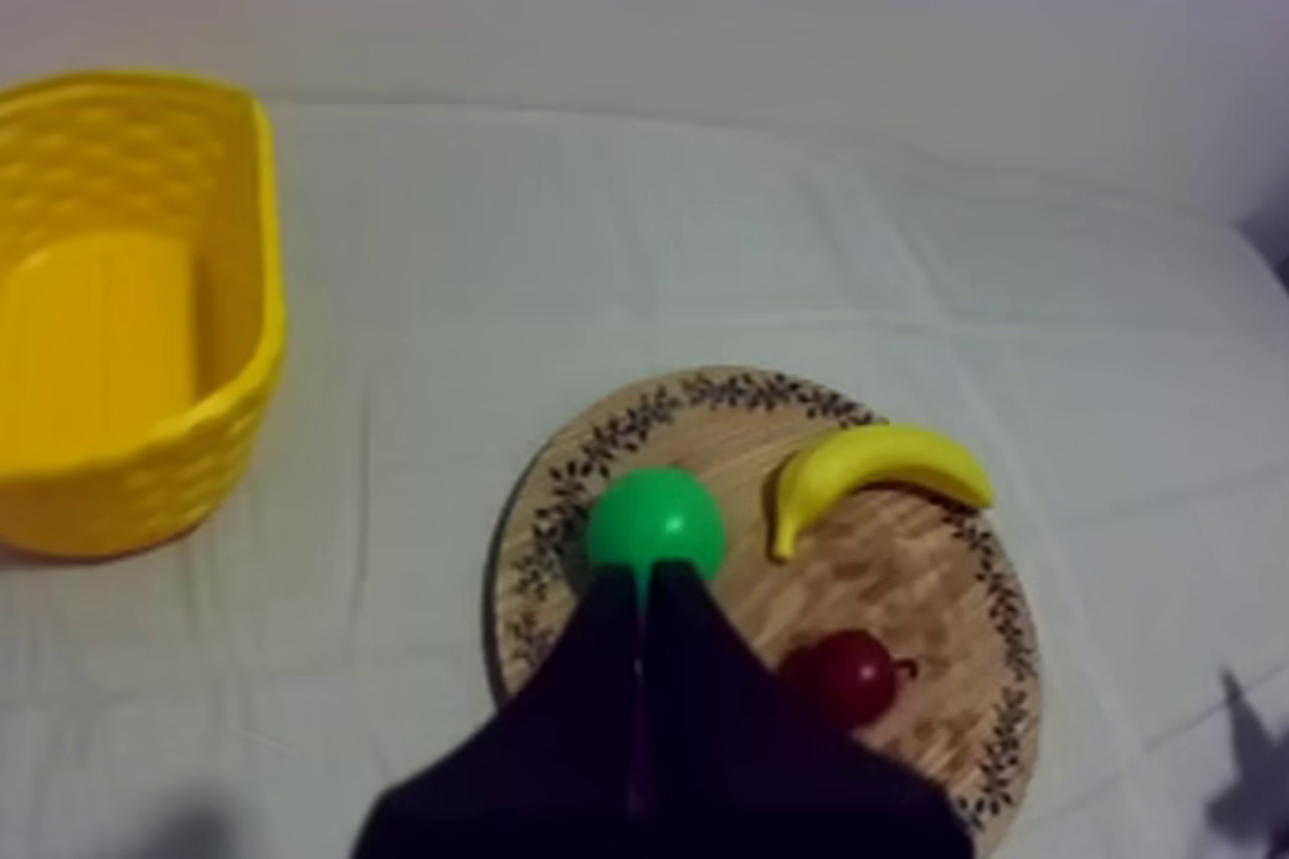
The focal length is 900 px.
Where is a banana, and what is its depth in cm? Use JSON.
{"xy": [874, 470], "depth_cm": 51.0}
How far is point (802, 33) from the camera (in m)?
0.67
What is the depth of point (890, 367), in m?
0.62
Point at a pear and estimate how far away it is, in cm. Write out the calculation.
Position in the image: (653, 523)
Opposite edges: (585, 548), (719, 511)
Size in the image = sqrt((719 - 585)**2 + (548 - 511)**2) = 139 px
True size ~ 6.7 cm
Depth = focal length * true size / size in the image = 900 * 6.7 / 139 = 43.4 cm
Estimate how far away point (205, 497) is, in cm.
36.7
